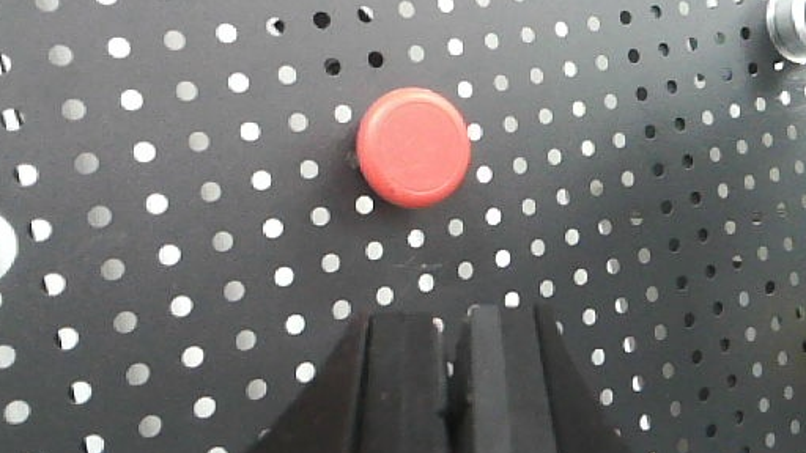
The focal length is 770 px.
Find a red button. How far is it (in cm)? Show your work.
Pixel: (413, 147)
Opposite edges: (414, 88), (414, 206)
Apparent size = 206 − 88 = 118 px
True size ≈ 3.8 cm
Depth = focal length × true size ÷ apparent size = 770 × 3.8 ÷ 118 = 24.8 cm
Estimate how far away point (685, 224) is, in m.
0.323
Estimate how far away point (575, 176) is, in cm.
30.0
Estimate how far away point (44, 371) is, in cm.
21.9
